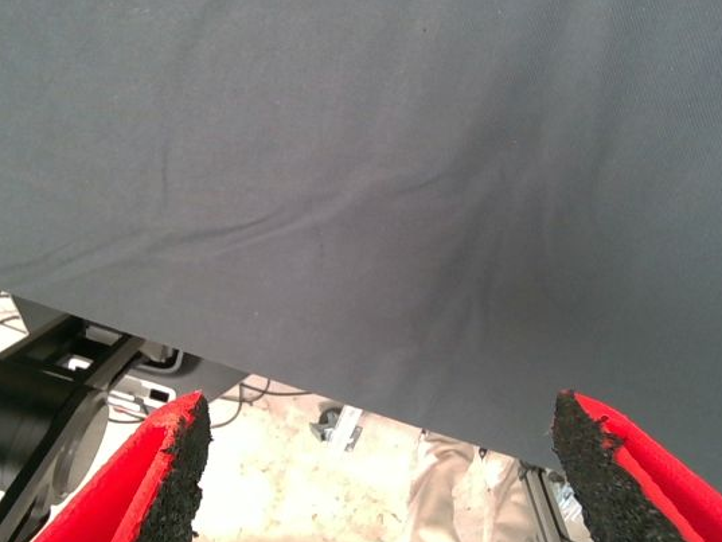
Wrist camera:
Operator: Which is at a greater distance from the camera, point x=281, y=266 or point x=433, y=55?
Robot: point x=281, y=266
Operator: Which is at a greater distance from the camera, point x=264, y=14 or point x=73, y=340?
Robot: point x=73, y=340
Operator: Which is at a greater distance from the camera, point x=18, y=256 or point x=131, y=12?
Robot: point x=18, y=256
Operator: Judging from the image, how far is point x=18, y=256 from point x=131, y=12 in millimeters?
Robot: 132 mm
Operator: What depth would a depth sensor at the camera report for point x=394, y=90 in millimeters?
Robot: 217 mm
